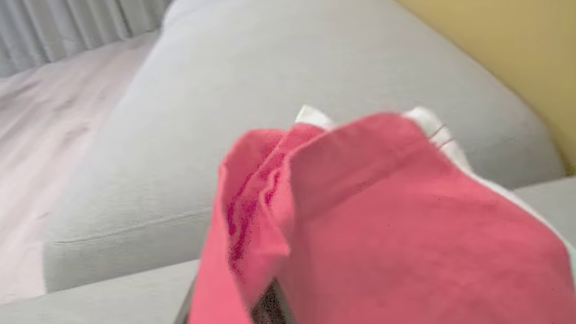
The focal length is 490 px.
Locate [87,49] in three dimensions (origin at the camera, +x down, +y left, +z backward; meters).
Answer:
(-0.790, 1.409, -3.474)

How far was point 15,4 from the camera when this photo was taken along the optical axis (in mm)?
3308

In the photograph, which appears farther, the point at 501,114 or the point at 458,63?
the point at 458,63

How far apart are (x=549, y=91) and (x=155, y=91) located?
517 millimetres

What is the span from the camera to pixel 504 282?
13.0cm

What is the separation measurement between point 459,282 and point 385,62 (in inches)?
21.43

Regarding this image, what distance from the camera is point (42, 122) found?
7.102 ft

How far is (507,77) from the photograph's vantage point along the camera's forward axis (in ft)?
2.040

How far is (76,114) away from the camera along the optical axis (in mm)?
2132

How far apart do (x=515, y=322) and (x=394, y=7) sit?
85.3 cm

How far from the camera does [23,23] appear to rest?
3363 millimetres

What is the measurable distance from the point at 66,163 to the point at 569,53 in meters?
1.538

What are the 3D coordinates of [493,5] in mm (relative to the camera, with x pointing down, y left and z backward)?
(-181, -239, -645)

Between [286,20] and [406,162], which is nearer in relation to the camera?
[406,162]

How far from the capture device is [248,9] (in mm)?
1119

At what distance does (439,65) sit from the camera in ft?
2.043

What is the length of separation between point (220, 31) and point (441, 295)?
3.065 feet

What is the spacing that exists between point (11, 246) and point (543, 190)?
1253mm

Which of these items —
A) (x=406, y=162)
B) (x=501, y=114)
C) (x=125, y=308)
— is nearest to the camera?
(x=406, y=162)

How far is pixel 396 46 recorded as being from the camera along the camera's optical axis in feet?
2.293

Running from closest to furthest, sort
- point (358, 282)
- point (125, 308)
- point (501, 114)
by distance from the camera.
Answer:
point (358, 282) < point (125, 308) < point (501, 114)

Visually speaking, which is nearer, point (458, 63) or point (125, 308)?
point (125, 308)

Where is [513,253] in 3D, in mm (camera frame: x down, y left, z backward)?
(24, -59, -135)
